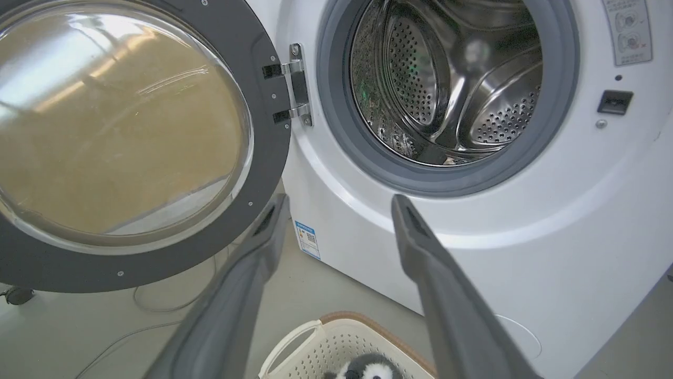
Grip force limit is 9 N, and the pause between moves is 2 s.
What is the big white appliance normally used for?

Washing clothes

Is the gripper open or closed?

The gripper is open.

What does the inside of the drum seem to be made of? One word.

Metal

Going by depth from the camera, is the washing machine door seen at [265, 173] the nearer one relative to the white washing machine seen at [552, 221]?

no

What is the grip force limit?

The grip force limit is 9 N.

